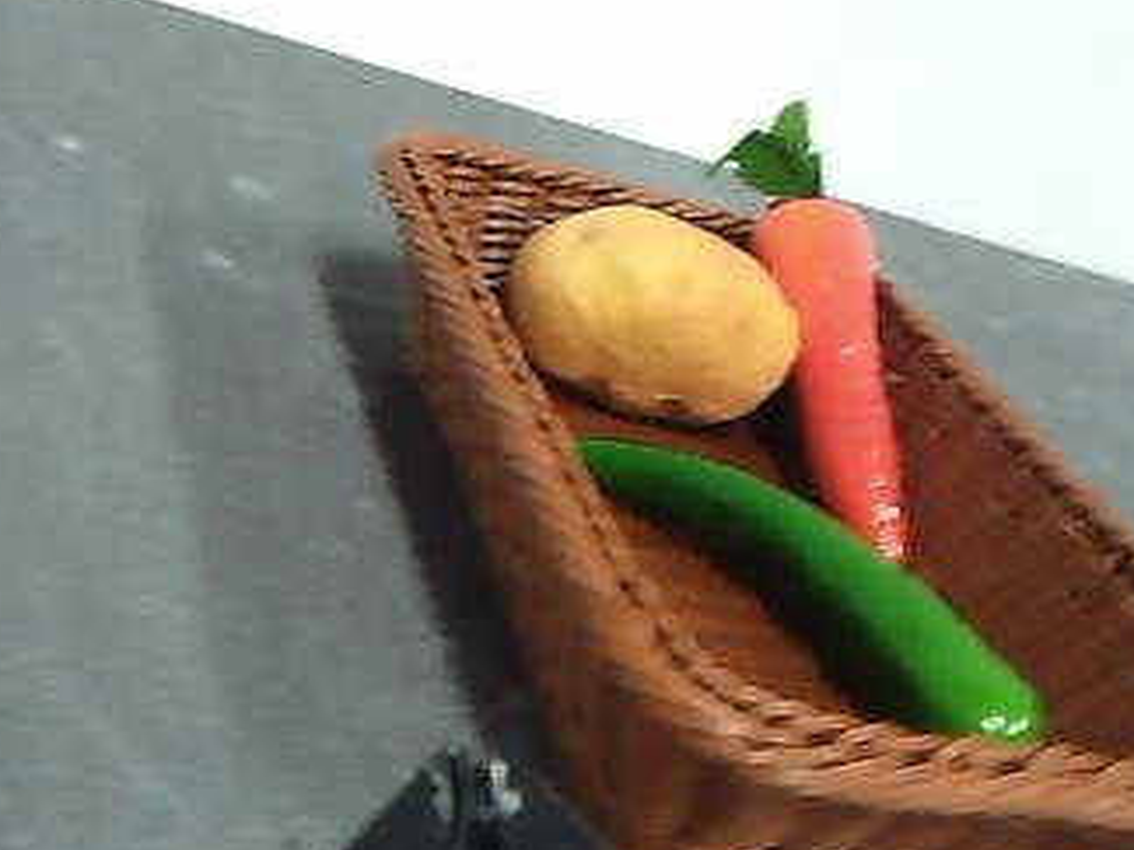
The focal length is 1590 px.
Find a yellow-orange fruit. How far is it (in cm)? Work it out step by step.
Position in the image: (652, 316)
Endpoints: (518, 255), (786, 377)
Size in the image = sqrt((786 - 518)^2 + (377 - 255)^2) = 294 px
Physical size: about 9.1 cm
Depth = focal length * physical size / size in the image = 1590 * 9.1 / 294 = 49.2 cm
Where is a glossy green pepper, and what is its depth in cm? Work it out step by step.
Position in the image: (817, 589)
Endpoints: (785, 617), (852, 537)
Size in the image = sqrt((852 - 785)^2 + (617 - 537)^2) = 104 px
Physical size: about 2.7 cm
Depth = focal length * physical size / size in the image = 1590 * 2.7 / 104 = 41.3 cm
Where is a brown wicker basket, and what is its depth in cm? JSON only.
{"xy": [729, 725], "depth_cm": 28.6}
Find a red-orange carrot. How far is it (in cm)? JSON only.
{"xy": [841, 358], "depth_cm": 49.8}
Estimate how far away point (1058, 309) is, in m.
0.844
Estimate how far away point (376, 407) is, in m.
0.472
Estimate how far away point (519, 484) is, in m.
0.349
